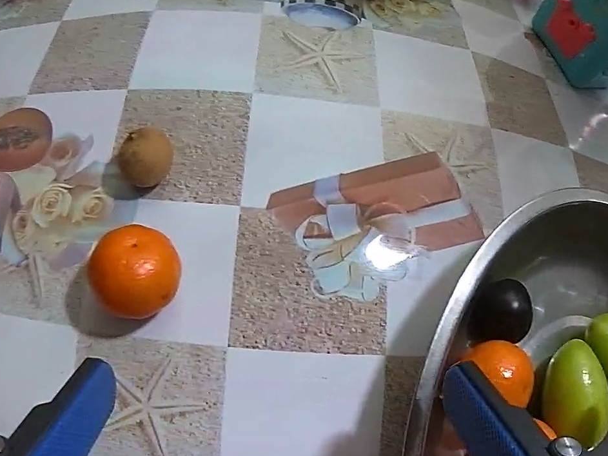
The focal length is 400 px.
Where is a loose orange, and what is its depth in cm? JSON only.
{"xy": [134, 272], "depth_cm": 13.7}
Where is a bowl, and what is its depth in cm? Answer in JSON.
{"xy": [456, 307], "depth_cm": 13.4}
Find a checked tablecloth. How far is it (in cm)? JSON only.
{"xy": [302, 62], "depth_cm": 19.8}
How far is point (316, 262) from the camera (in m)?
0.170
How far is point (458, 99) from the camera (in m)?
0.199
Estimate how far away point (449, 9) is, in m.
0.225
